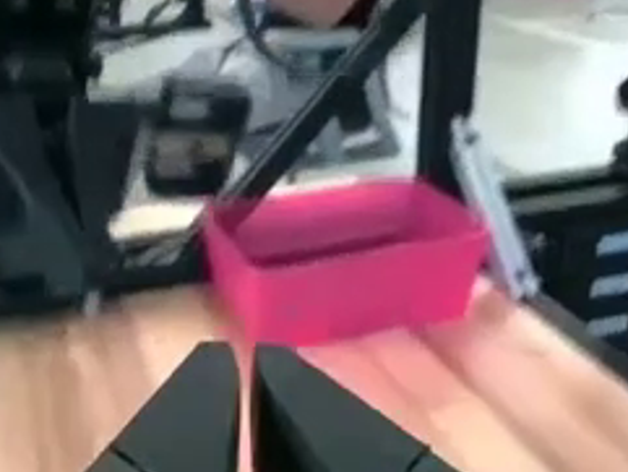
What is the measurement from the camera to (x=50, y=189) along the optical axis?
1.081 feet

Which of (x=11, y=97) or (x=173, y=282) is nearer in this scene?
(x=11, y=97)

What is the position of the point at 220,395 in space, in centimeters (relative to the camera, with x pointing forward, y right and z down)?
(8.6, -1.0, 1.6)

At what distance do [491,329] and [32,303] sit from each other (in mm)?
343

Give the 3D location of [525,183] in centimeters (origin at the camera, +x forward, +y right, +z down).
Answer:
(84.5, 19.5, -4.9)

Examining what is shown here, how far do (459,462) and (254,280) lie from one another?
0.566 ft

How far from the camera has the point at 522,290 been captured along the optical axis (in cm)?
68.3

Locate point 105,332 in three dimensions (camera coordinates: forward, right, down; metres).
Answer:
(0.619, -0.158, 0.073)

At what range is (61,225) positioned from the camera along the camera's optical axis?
334 millimetres

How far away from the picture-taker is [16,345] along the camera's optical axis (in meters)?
0.600

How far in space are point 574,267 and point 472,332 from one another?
8.83 inches

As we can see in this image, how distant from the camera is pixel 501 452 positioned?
50.6cm

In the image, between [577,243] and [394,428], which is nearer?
[394,428]

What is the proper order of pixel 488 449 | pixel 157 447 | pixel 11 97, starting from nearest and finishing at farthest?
1. pixel 157 447
2. pixel 11 97
3. pixel 488 449

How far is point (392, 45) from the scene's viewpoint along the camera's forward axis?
2.220ft

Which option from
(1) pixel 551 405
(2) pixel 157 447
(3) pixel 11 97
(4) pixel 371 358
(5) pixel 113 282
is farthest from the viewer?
(5) pixel 113 282

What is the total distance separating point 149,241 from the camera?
27.58 inches

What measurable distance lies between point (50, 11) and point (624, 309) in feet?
2.240

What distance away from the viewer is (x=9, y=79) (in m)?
0.313

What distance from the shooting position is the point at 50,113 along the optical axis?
0.320 m

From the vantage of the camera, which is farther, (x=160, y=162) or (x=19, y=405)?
(x=19, y=405)

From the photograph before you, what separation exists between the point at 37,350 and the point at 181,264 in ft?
0.470

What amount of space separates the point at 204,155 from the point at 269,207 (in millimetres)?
335
